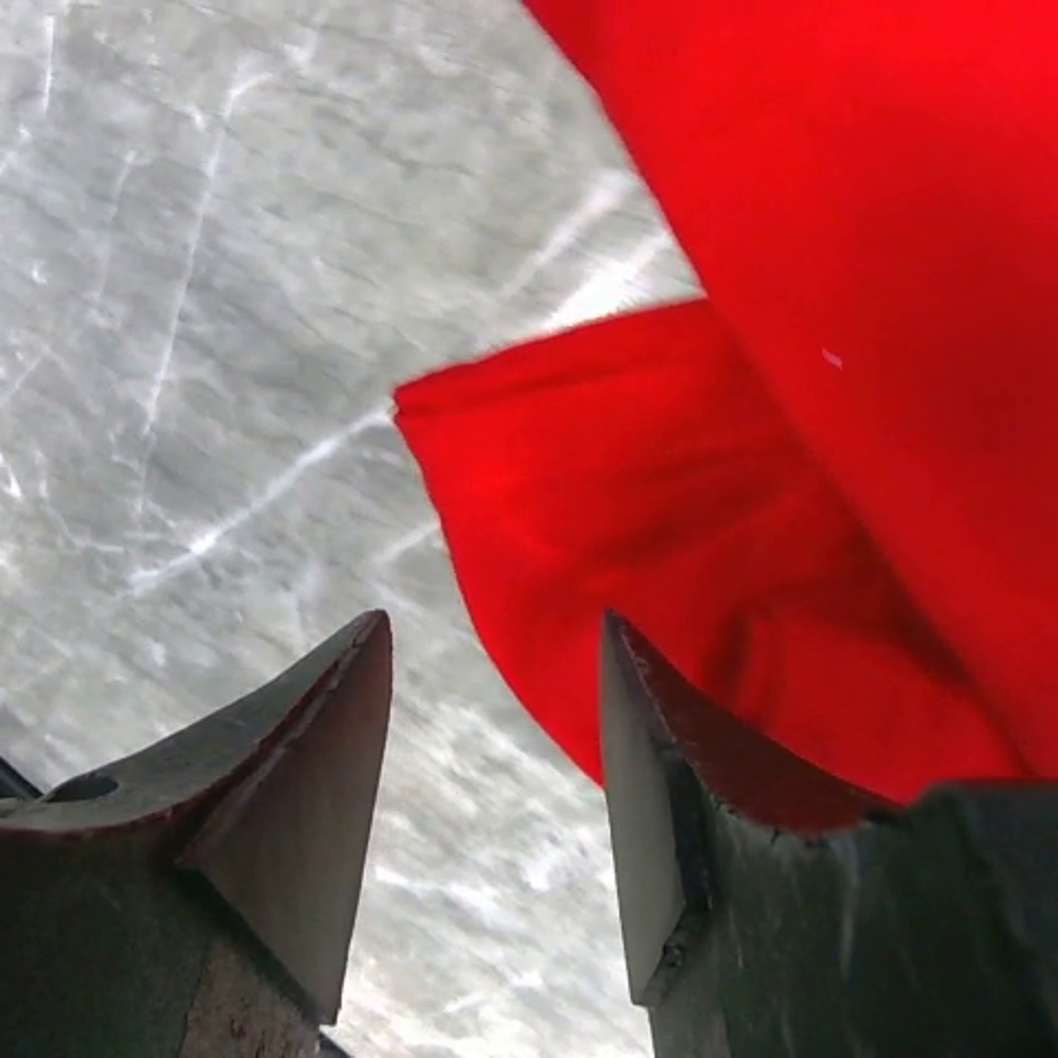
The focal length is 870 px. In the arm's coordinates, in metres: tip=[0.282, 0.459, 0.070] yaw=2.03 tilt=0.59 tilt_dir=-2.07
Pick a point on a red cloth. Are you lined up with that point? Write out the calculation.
Red cloth: at (889, 483)
Spot straight below the gripper: (569, 540)
Error right in the picture ≈ 0.060 m
Error up in the picture ≈ 0.031 m
Picture right, in the arm's axes = (cos(yaw), sin(yaw)) = (cos(2.03), sin(2.03)) = (-0.443, 0.896)
Picture up, in the arm's axes = (-sin(yaw), cos(yaw)) = (-0.896, -0.443)
Move = error right * picture right + error up * picture up = 0.060 * (-0.443, 0.896) + 0.031 * (-0.896, -0.443) = (-0.054, 0.040) m
New position = tip + move = (0.282, 0.459) + (-0.054, 0.040) = (0.228, 0.499) m
Length of the move = sqrt((-0.054)^2 + 0.040^2) = 0.067 m
Lined up (within 0.02 m)? 0.067 >= 0.02, so no
